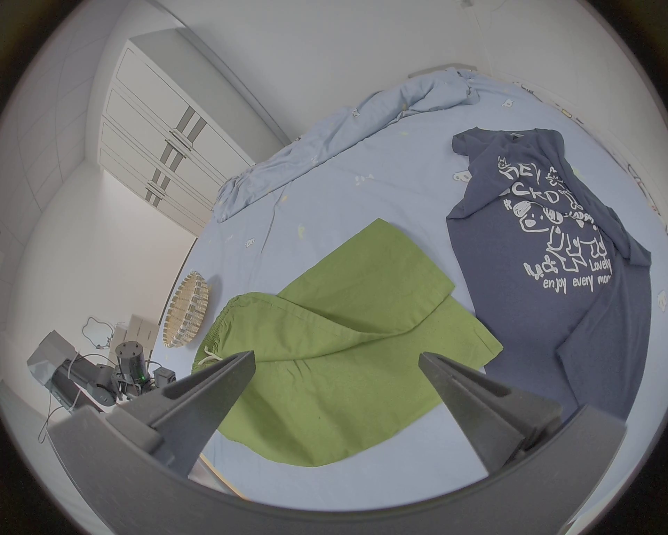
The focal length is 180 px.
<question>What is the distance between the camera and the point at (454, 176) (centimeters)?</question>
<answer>I'd estimate 27.5cm.</answer>
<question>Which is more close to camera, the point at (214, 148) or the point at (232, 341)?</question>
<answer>The point at (232, 341) is closer.</answer>
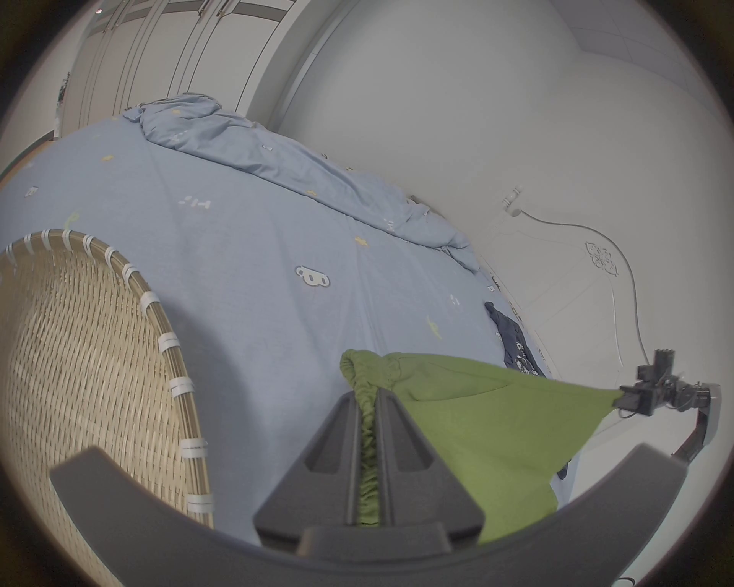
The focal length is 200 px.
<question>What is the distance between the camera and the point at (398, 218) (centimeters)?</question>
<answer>I'd estimate 58.9cm.</answer>
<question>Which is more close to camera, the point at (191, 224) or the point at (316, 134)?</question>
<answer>The point at (191, 224) is closer.</answer>
